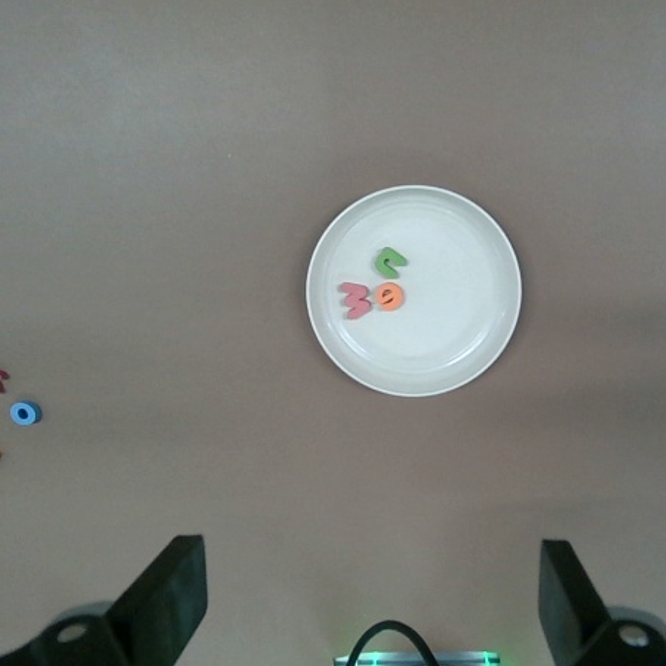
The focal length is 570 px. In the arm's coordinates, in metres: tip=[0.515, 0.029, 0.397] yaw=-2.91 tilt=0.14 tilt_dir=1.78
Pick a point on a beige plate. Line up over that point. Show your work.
Beige plate: at (456, 321)
Where the gripper would land: (400, 303)
Gap right in the picture ≈ 0.054 m
Gap up in the picture ≈ -0.019 m
Picture right, in the arm's axes = (cos(yaw), sin(yaw)) = (cos(-2.91), sin(-2.91)) = (-0.973, -0.230)
Picture up, in the arm's axes = (-sin(yaw), cos(yaw)) = (0.230, -0.973)
Move = gap right × picture right + gap up × picture up = 0.054 × (-0.973, -0.230) + (-0.019) × (0.230, -0.973) = (-0.057, 0.006) m
New position = tip + move = (0.515, 0.029) + (-0.057, 0.006) = (0.458, 0.035) m
Distance to move = √((-0.057)² + 0.006²) = 0.057 m
Already lined up (within 0.02 m)? 0.057 ≥ 0.02, so no
